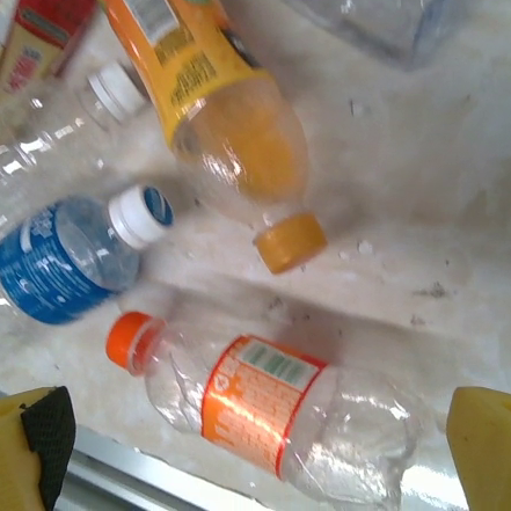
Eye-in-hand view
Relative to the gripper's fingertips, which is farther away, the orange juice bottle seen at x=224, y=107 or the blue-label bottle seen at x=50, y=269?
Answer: blue-label bottle
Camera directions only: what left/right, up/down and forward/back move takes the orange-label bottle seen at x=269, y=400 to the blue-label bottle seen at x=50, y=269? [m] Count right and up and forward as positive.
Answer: [-0.109, +0.049, +0.046]
